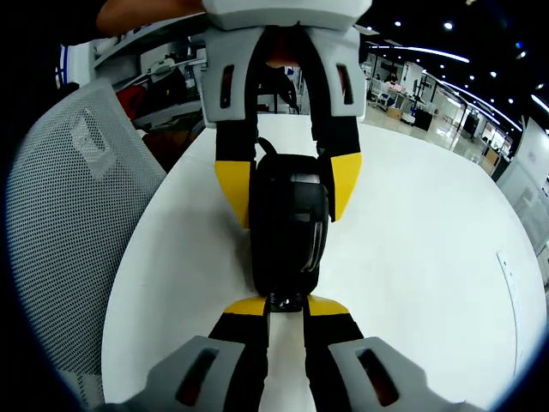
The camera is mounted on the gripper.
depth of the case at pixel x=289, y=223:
93 mm
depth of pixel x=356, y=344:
53 mm
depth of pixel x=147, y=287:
122 mm
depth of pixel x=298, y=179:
98 mm
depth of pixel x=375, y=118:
2845 mm
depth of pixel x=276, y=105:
797 mm
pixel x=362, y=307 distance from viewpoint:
126 mm
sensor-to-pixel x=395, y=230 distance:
183 mm
